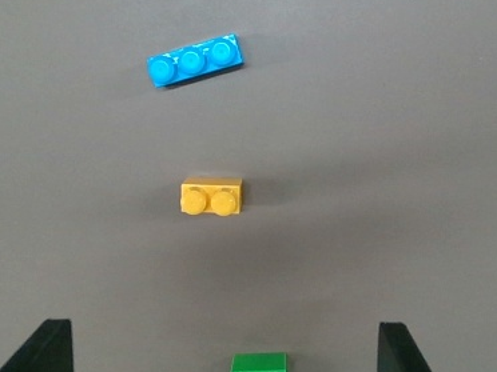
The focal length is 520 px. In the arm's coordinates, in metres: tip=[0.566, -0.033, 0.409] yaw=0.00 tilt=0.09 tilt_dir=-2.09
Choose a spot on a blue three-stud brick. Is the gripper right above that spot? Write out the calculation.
Blue three-stud brick: pixel (217, 55)
Where the gripper would land: (267, 133)
Error right in the picture ≈ -0.048 m
Error up in the picture ≈ 0.086 m
Picture right, in the arm's axes = (cos(yaw), sin(yaw)) = (cos(0.00), sin(0.00)) = (1.000, 0.000)
Picture up, in the arm's axes = (-sin(yaw), cos(yaw)) = (0.000, 1.000)
Move = error right × picture right + error up × picture up = -0.048 × (1.000, 0.000) + 0.086 × (0.000, 1.000) = (-0.048, 0.086) m
New position = tip + move = (0.566, -0.033) + (-0.048, 0.086) = (0.518, 0.053) m
Length of the move = √((-0.048)² + 0.086²) = 0.098 m
Lined up (within 0.02 m)? 0.098 ≥ 0.02, so no
